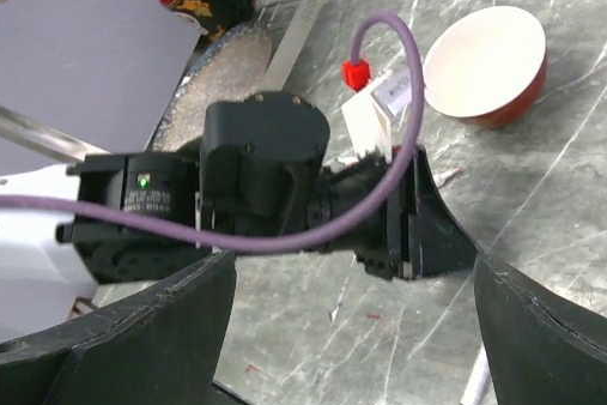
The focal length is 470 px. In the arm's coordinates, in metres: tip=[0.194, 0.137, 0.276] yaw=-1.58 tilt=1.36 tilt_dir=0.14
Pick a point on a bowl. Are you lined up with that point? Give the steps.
Bowl: at (491, 60)
Where the gripper would land, going straight down: (567, 360)
Offset right in the image ≈ -0.019 m
Offset up in the image ≈ 0.279 m
Image right, in the arm's axes = (cos(yaw), sin(yaw)) = (cos(-1.58), sin(-1.58)) = (-0.009, -1.000)
Image up, in the arm's axes = (-sin(yaw), cos(yaw)) = (1.000, -0.009)
Move = offset right · image right + offset up · image up = -0.019 · (-0.009, -1.000) + 0.279 · (1.000, -0.009) = (0.279, 0.016) m
New position = tip + move = (0.194, 0.137) + (0.279, 0.016) = (0.473, 0.153) m
Length of the move = √(0.279² + 0.016²) = 0.279 m
Lined up (within 0.02 m)? 0.279 ≥ 0.02, so no
